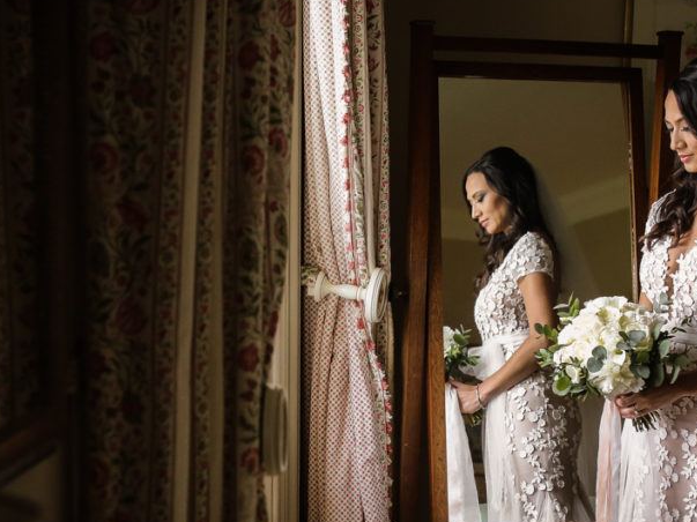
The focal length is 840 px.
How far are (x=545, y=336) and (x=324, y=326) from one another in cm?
71

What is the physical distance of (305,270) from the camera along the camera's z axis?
2.13 meters

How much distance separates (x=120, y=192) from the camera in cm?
94

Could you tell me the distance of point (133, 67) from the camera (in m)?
0.94

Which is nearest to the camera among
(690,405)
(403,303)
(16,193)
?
(16,193)

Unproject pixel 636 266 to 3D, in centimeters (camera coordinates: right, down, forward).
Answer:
(88, 2, 257)

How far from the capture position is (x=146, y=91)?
95 centimetres

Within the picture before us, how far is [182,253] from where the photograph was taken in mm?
983

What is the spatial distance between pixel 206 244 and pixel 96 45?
0.87 ft

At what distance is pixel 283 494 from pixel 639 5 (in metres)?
2.03

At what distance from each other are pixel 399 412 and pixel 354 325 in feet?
2.44

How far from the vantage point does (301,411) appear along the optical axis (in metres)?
2.33

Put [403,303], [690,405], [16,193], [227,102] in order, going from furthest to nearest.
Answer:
[403,303] > [690,405] > [227,102] > [16,193]

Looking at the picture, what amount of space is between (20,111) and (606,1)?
243cm

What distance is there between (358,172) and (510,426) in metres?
0.98

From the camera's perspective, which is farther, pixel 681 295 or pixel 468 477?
pixel 468 477

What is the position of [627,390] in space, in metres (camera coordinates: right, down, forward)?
(0.66, 0.31, 1.97)

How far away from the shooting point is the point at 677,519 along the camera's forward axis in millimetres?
2048

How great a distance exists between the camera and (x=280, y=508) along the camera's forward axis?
79.5 inches

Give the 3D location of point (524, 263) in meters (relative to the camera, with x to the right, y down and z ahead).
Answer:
(0.53, 0.01, 2.51)

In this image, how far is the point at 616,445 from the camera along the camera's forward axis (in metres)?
2.33

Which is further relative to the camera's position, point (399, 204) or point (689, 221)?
point (399, 204)

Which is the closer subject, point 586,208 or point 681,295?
point 681,295
